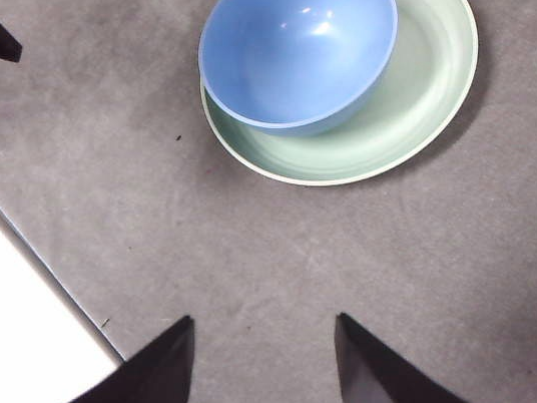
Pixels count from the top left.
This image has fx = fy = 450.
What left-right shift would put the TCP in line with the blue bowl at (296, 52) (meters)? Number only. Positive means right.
+0.026
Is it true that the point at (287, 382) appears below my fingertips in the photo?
yes
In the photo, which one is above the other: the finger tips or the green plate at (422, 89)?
the green plate at (422, 89)
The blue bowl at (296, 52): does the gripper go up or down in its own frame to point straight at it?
up
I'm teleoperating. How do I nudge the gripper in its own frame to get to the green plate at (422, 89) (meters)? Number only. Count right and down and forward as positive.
[+0.112, -0.043, +0.226]
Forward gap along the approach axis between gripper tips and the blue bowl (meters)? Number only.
0.275
